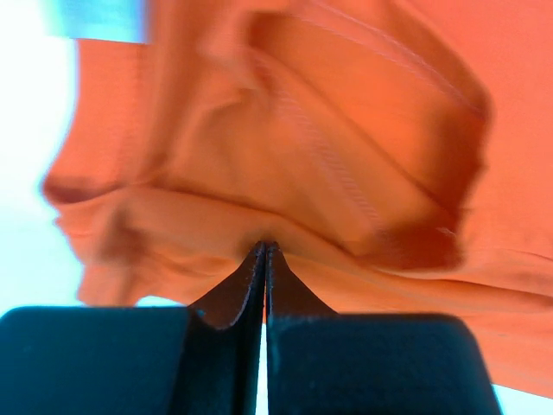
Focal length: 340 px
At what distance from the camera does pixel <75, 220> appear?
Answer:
16.4 cm.
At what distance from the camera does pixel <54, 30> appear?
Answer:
12.1 cm.
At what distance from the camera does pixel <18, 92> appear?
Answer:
13.6 cm.
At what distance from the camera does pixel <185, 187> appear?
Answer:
14.8 cm.
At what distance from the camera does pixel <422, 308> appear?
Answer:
15.8 cm.
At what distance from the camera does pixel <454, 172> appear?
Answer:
12.9 cm.
